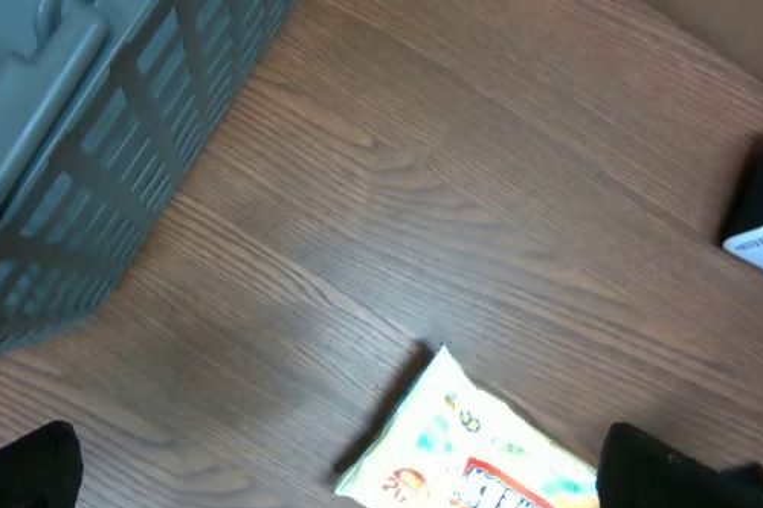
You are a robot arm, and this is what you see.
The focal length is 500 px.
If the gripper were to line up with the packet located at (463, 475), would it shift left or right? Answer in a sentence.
The lateral correction needed for the packet located at (463, 475) is to the right.
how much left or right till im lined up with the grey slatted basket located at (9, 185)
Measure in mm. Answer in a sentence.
To line the gripper up with the grey slatted basket located at (9, 185), it needs to move 87 mm left.
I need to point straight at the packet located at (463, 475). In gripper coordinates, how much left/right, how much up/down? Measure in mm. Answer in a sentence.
To line the gripper up with the packet located at (463, 475) in its own frame, it should move 104 mm right and 238 mm down.
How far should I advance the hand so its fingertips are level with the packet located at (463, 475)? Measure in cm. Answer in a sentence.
For the fingertips to be even with the packet located at (463, 475), the arm must advance 20.8 cm.
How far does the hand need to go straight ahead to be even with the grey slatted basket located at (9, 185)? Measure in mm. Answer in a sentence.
Only counting the approach direction, the grey slatted basket located at (9, 185) is forward of the fingertip plane by 61 mm.
